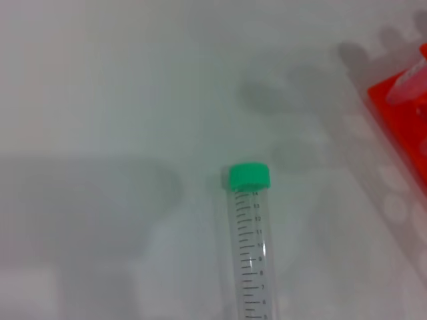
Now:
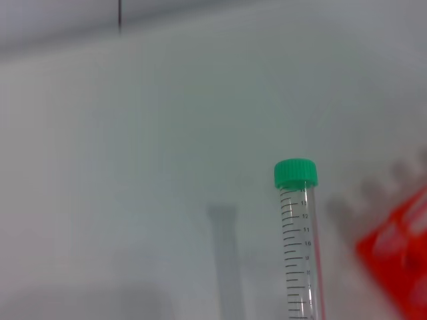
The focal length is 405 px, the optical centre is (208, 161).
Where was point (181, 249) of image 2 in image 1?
[166, 84]
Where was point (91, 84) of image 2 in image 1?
out of view
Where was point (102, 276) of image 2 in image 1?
[70, 105]
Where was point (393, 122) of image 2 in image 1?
out of view
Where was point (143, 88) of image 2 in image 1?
out of view
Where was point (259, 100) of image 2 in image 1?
out of view
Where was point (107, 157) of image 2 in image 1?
out of view
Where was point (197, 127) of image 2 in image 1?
out of view
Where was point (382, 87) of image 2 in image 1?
out of view
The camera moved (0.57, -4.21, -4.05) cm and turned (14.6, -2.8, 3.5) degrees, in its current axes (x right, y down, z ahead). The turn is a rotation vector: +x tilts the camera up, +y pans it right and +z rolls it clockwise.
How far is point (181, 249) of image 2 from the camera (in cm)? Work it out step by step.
Same point in image 1: (166, 84)
Lens distortion: small
Corrected for the turn = (166, 84) rotated by (-14.6, 2.8, -3.5) degrees = (185, 190)
Disparity in y = 190 - 249 = -59 px
Pixels from centre = 190 - 161 = 29 px
Depth = (focal length * move down - pixels from centre * move ahead) / disparity = (405 * (-4.21) - 29 * (-4.05)) / (-59) = (-1705.05 - (-117.45)) / (-59) = -1587.6 / (-59) = 26.9 cm
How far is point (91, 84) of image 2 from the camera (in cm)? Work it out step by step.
Same point in image 1: out of view, so can't triangulate
Depth by eye: about 33.2 cm
